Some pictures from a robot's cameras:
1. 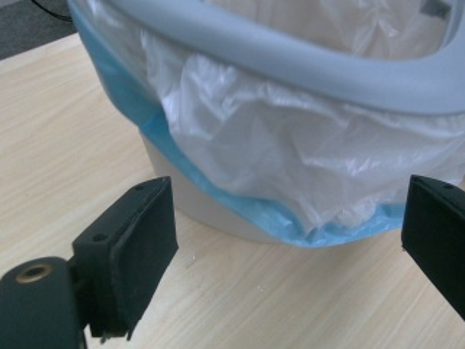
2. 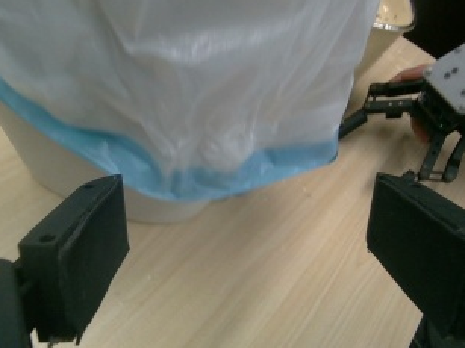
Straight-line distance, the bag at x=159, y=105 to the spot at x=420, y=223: 98 mm.
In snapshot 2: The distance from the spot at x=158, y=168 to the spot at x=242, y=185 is 49 mm.
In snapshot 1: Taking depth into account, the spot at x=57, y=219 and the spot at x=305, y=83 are 303 mm apart.
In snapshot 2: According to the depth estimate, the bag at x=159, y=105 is 131 mm from the camera.
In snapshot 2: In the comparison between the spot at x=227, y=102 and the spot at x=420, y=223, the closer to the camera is the spot at x=420, y=223.
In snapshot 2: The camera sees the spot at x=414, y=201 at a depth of 83 mm.
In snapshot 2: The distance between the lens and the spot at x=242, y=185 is 184 mm.
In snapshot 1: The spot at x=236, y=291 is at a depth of 304 mm.
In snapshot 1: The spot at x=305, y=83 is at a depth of 103 mm.
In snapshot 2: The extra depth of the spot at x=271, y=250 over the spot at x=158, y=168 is 146 mm.
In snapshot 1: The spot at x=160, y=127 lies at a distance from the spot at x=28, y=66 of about 328 mm.
